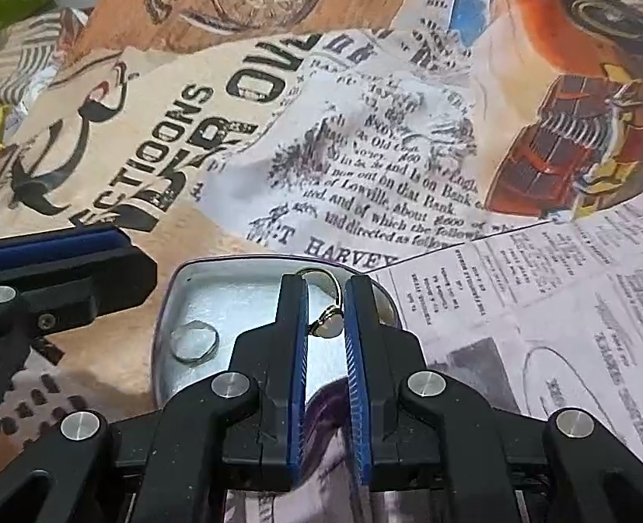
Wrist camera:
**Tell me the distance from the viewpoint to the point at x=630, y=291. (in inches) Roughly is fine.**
The distance between the lens and the point at x=630, y=291 is 8in.

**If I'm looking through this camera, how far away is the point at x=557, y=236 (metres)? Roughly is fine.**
The point at x=557, y=236 has a depth from the camera of 0.23m.

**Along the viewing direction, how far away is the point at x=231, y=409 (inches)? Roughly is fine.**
The point at x=231, y=409 appears at a camera distance of 3in.

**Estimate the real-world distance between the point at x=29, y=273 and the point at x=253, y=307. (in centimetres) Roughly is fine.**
The vector from the point at x=29, y=273 to the point at x=253, y=307 has a length of 11cm.

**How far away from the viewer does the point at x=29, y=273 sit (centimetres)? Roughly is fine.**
From where the picture was taken, the point at x=29, y=273 is about 11cm away.

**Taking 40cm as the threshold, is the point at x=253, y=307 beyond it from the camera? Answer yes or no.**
No

